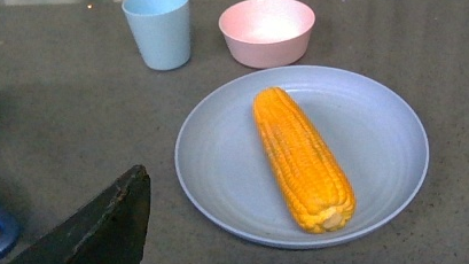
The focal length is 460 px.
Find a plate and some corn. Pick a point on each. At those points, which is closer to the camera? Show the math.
Plate: at (374, 133), depth ≈ 44.7 cm
Corn: at (313, 183), depth ≈ 34.8 cm
Comparison: 34.8 < 44.7
Closer: corn
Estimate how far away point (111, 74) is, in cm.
55.7
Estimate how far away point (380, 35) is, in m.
0.631
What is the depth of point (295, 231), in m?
0.357
